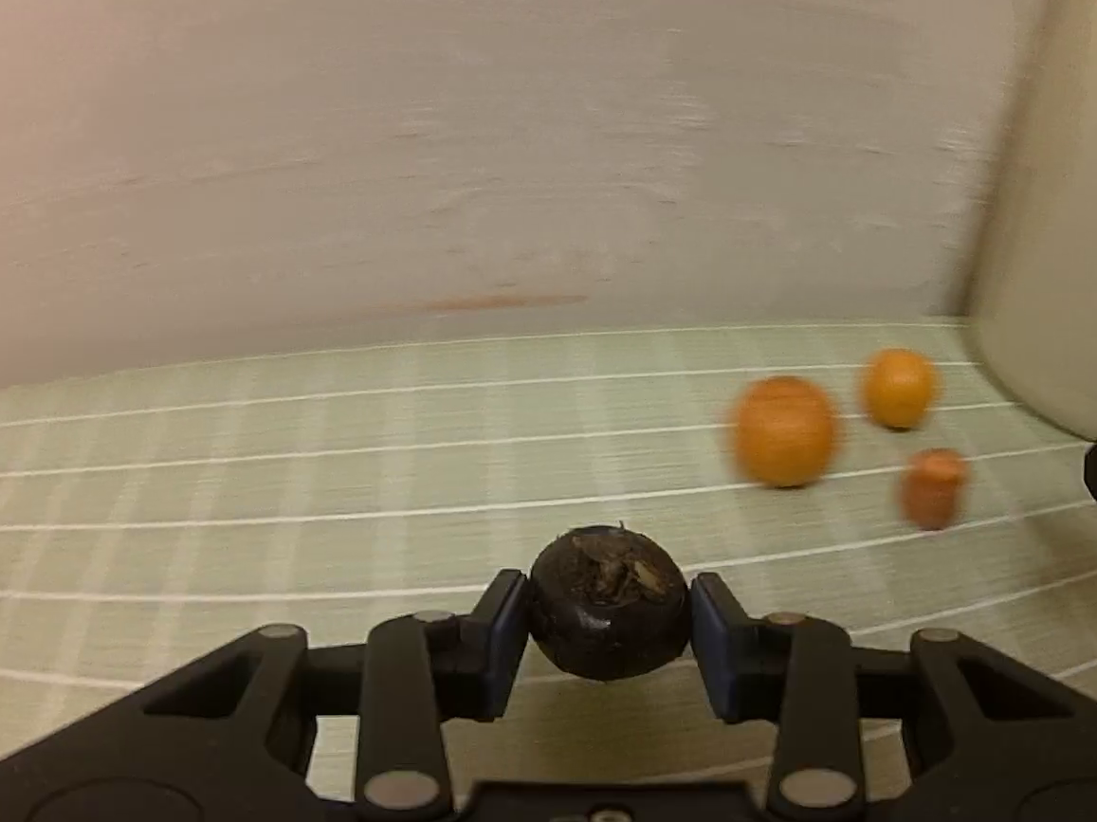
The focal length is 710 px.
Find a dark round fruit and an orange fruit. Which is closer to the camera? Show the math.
Dark round fruit: pixel (606, 592), depth ≈ 13.1 cm
Orange fruit: pixel (784, 416), depth ≈ 22.1 cm
Comparison: 13.1 < 22.1
Closer: dark round fruit
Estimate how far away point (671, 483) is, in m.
0.24
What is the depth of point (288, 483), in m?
0.23
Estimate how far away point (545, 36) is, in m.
0.26
